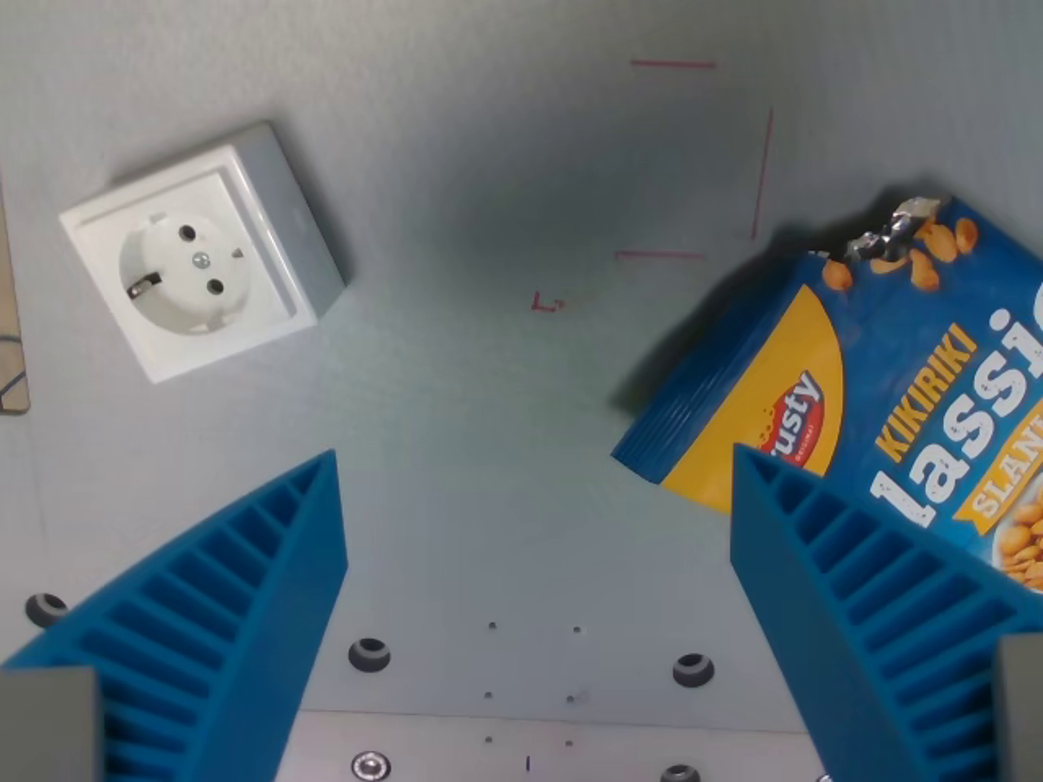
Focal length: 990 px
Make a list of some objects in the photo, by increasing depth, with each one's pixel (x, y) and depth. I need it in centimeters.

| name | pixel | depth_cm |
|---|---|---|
| white power socket | [212, 254] | 32.4 |
| blue snack bag | [905, 372] | 34.5 |
| brown wooden board | [13, 386] | 38.0 |

